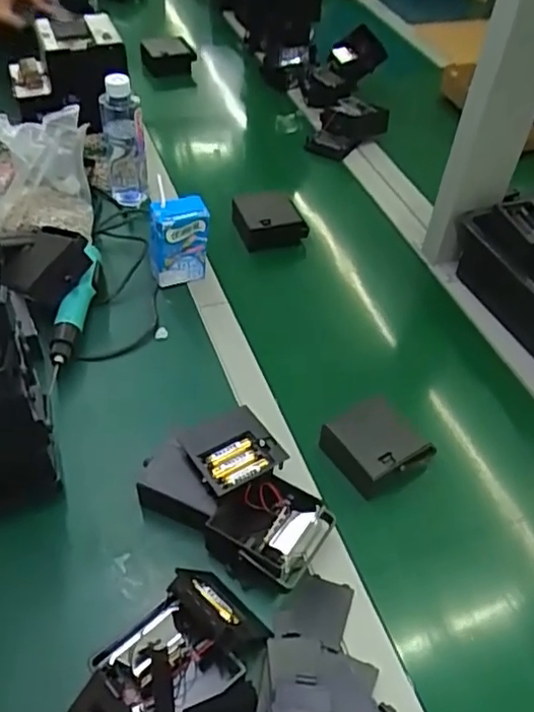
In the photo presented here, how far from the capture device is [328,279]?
1.05 meters

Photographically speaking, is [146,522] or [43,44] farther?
[43,44]

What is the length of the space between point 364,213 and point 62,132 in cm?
60.0

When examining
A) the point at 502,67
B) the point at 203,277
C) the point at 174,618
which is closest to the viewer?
the point at 174,618

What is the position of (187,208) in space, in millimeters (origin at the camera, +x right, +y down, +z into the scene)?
(-98, -182, 797)

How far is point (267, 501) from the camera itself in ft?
2.03

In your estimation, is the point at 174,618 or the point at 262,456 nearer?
the point at 174,618

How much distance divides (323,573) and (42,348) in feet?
1.33

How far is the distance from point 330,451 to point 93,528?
0.25 meters

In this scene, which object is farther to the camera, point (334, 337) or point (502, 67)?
point (334, 337)

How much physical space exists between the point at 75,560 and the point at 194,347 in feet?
1.00

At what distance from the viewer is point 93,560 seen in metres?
0.59

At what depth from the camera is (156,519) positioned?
61.6 centimetres

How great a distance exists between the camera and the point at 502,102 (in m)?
0.77

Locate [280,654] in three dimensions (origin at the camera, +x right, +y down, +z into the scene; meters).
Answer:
(0.011, 0.248, 0.520)

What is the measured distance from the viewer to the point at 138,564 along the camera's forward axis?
1.930 feet

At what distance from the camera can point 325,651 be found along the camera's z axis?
533 mm

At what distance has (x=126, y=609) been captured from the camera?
0.56m

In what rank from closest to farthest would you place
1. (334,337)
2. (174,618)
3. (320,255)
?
(174,618) < (320,255) < (334,337)

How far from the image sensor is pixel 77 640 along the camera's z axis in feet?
1.77

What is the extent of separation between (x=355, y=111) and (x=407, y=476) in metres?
0.78

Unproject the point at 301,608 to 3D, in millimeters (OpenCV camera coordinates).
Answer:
(31, 228, 564)
